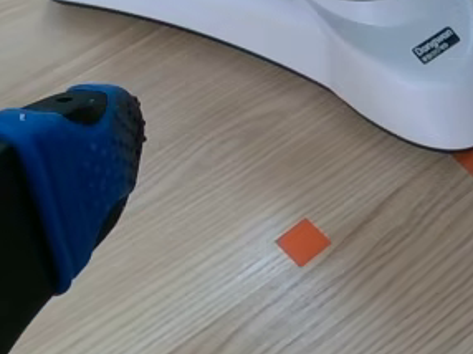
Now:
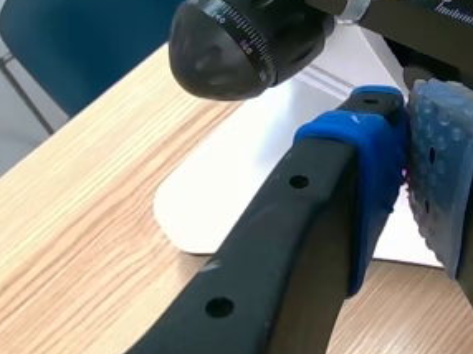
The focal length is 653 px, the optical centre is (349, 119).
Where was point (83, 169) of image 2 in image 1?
out of view
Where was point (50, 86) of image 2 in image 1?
out of view
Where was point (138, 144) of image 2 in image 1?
out of view
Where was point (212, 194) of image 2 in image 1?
out of view
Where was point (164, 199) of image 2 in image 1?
out of view
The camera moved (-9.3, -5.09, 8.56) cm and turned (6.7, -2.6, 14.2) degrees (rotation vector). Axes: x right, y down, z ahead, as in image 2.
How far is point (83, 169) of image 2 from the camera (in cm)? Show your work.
Match in image 1: out of view, so can't triangulate
Estimated depth ≈ 40.4 cm
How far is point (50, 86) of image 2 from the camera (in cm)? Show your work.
Match in image 1: out of view, so can't triangulate
Estimated depth ≈ 102.6 cm
